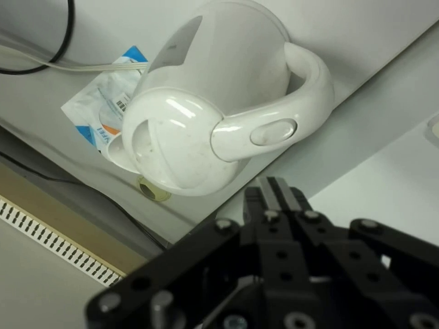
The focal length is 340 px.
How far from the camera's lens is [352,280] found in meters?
0.09

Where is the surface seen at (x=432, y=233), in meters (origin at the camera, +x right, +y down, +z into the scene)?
(0.222, 0.072, 0.357)

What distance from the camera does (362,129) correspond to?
1.218 ft

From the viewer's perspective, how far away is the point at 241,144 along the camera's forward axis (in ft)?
0.86

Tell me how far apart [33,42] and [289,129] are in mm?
487

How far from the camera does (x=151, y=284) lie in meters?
0.09

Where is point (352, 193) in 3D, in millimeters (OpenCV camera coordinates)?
(139, 30, 354)

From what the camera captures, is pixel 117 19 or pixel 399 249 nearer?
pixel 399 249

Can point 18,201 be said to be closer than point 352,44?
No

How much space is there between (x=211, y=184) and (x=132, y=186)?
410 mm

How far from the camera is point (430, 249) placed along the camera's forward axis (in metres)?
0.11

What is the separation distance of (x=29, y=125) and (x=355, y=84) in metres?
0.59

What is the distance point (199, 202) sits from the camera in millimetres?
643

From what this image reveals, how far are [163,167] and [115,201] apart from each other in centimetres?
45.7

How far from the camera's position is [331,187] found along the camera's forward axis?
35.7 cm

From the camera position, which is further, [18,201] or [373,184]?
[18,201]

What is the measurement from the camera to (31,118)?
2.083 feet
